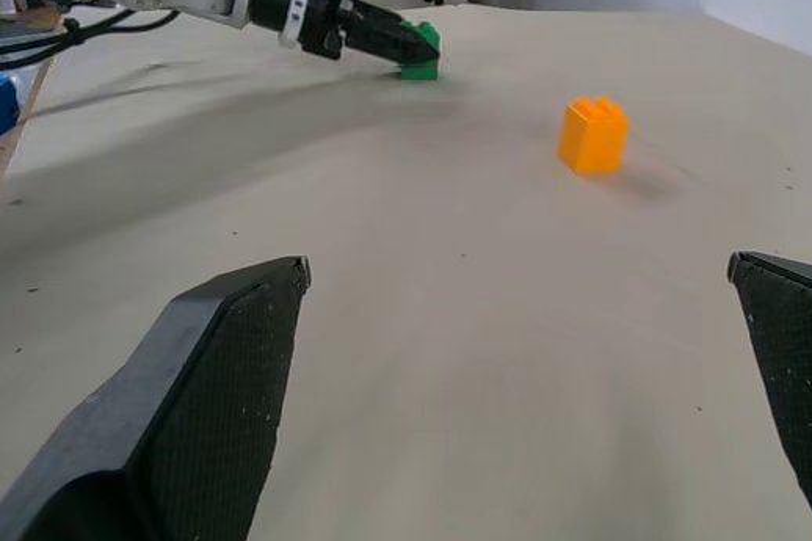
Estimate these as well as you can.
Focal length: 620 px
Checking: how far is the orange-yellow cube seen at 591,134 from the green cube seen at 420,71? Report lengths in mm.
Close to 191 millimeters.
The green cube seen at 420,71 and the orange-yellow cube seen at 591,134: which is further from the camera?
The green cube is the farther one.
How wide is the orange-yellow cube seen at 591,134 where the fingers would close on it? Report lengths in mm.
43 millimeters
